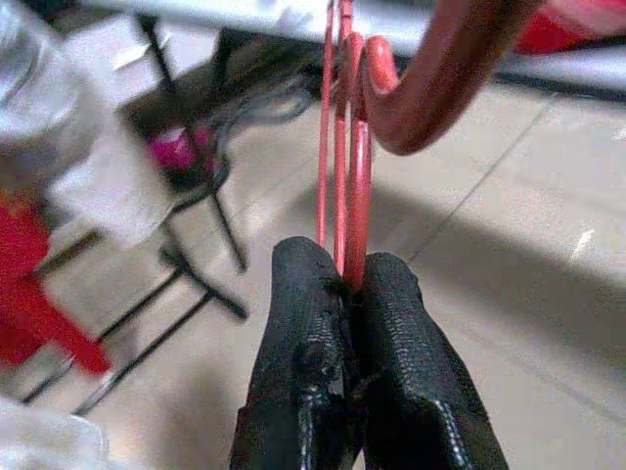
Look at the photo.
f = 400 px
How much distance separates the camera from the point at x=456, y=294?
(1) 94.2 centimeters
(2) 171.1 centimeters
1

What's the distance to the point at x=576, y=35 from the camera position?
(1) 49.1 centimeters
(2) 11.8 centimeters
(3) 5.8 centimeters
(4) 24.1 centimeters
4

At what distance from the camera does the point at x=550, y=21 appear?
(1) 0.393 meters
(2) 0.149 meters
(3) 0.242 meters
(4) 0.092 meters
3

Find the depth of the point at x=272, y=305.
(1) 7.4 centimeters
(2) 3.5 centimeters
1

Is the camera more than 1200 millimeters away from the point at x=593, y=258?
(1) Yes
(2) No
2

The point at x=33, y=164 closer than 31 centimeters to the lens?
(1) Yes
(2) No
2

